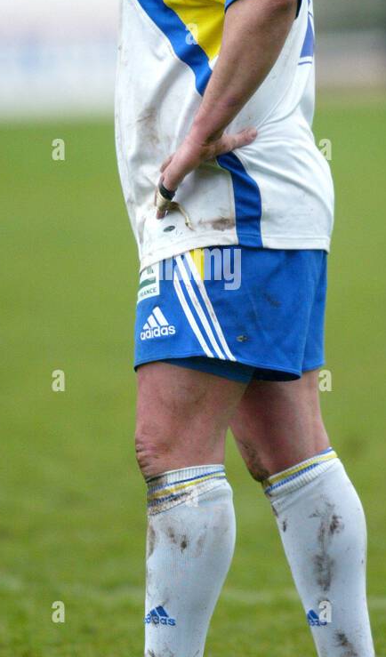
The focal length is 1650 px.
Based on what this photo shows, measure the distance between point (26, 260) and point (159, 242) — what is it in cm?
785

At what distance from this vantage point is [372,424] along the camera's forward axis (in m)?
7.14

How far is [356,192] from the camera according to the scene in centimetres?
1346

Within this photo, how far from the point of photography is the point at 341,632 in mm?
3599

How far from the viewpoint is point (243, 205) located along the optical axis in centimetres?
338

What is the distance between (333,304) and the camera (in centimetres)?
966

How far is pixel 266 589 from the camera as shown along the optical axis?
203 inches

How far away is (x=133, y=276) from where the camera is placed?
35.3ft

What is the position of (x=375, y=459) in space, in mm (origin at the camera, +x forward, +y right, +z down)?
(6609, 732, 524)

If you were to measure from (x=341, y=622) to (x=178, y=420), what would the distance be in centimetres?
61

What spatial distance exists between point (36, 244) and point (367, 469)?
5683 millimetres

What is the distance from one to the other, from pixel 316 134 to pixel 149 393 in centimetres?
1216

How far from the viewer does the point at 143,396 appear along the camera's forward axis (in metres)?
3.43

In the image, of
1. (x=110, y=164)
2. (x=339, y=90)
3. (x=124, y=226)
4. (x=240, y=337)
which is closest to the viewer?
(x=240, y=337)

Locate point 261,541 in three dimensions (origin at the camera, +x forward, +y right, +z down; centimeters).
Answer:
(571, 24, 74)

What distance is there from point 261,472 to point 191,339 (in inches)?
18.2

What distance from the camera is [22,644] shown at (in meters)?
4.54

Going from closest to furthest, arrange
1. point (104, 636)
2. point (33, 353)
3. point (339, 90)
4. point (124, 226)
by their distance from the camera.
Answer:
point (104, 636) → point (33, 353) → point (124, 226) → point (339, 90)

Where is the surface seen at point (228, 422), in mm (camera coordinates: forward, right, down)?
(3524, 75, 201)

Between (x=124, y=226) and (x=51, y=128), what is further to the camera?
(x=51, y=128)

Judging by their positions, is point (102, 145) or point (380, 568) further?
point (102, 145)

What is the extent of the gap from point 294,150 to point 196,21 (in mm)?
338

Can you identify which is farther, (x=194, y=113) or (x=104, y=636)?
(x=104, y=636)
